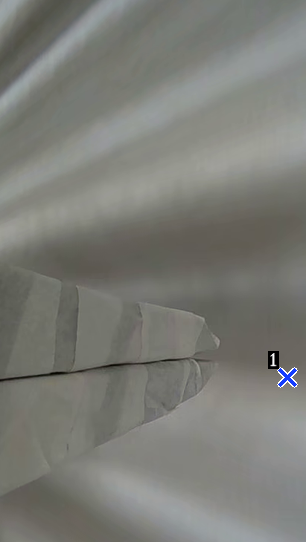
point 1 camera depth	306 millimeters
